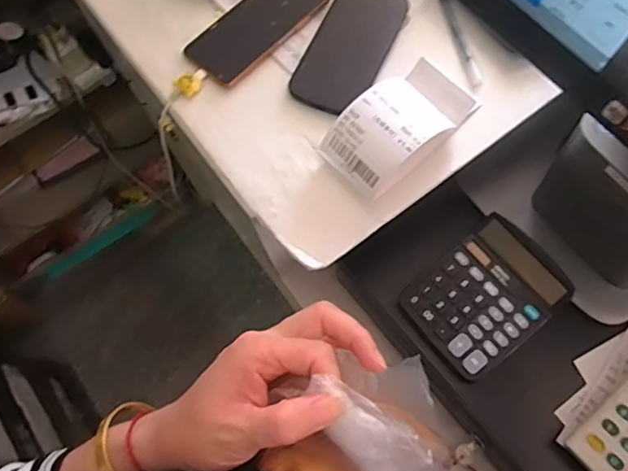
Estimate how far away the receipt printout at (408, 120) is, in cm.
52.7
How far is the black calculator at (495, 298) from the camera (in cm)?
55.1
